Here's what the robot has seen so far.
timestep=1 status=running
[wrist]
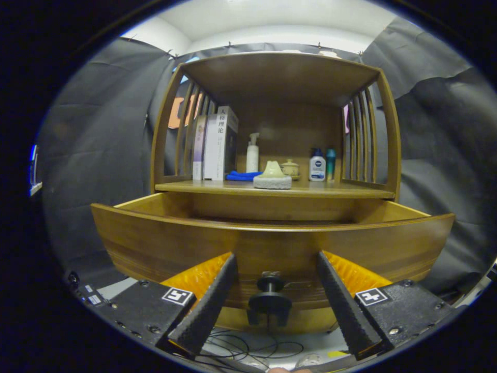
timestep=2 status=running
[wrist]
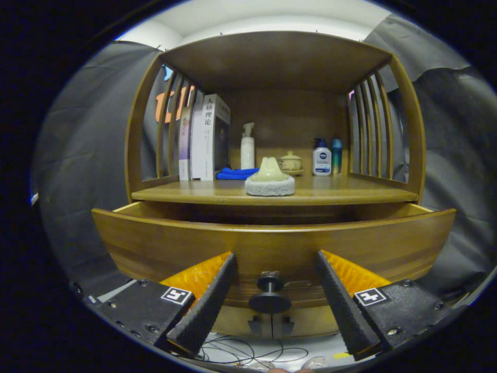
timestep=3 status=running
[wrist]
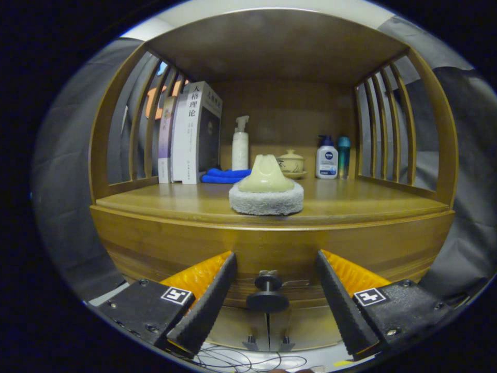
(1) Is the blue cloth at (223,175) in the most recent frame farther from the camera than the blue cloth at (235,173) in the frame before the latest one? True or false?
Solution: false
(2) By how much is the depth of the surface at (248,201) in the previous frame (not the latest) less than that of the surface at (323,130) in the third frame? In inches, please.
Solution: 8.6
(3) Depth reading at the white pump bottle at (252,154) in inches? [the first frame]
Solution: 23.8
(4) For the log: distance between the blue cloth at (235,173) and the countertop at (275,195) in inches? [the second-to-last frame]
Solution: 9.1
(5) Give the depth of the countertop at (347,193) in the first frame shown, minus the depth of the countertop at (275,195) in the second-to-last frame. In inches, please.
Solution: 1.7
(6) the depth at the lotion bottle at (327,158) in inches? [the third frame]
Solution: 16.5
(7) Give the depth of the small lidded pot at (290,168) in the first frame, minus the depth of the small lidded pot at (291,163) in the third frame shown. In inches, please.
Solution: 6.3
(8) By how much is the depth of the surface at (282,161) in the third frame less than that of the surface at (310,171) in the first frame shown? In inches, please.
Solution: 7.4
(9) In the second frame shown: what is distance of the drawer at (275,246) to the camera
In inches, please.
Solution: 5.5
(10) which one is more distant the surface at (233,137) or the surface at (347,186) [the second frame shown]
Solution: surface at (233,137)
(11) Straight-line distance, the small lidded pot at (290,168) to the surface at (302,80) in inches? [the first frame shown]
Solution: 13.7
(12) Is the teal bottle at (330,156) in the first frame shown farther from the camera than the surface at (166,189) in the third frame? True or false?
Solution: true
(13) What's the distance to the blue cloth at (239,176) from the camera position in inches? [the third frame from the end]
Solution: 20.3
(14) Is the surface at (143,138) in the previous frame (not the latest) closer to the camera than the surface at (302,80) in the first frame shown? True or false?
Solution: false
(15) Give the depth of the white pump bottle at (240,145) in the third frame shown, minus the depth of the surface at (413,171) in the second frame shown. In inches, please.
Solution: 9.9
